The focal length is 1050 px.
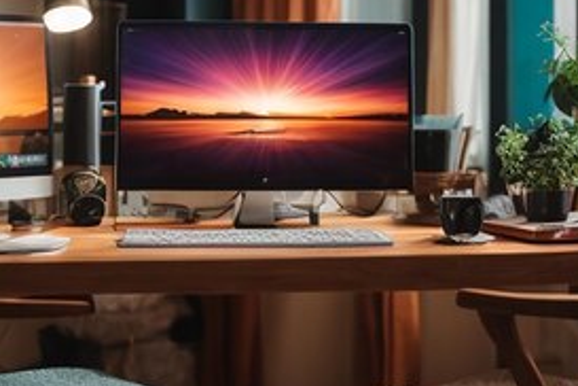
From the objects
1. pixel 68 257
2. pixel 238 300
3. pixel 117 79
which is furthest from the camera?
pixel 238 300

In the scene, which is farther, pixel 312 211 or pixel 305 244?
pixel 312 211

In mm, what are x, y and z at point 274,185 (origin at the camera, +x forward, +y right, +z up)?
(2293, -33, 16)

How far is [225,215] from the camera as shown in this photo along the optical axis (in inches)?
101

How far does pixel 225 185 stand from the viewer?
2.28 metres

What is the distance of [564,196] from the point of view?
2.24 meters

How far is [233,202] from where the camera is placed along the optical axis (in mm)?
2524

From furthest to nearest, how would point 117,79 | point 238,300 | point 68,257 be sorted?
point 238,300 → point 117,79 → point 68,257

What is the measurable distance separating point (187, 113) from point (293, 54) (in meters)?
0.27

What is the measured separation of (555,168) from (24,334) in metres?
1.69

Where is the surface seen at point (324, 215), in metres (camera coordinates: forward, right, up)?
(2.61, 0.09, -0.05)

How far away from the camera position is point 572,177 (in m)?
2.24

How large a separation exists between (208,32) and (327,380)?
1334 millimetres

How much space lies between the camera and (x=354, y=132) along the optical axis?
2.32m

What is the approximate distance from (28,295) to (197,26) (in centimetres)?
75

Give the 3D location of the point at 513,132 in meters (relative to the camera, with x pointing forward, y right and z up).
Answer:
(2.34, 0.48, 0.13)

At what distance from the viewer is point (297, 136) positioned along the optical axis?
2.30 meters

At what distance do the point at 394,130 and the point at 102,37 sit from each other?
1.06 metres

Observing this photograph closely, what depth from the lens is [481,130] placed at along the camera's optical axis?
3.27 metres

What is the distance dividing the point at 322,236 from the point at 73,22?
0.84 meters

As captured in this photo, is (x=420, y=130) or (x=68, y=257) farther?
(x=420, y=130)

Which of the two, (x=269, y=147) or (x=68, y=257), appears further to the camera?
(x=269, y=147)

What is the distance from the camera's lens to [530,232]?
82.4 inches
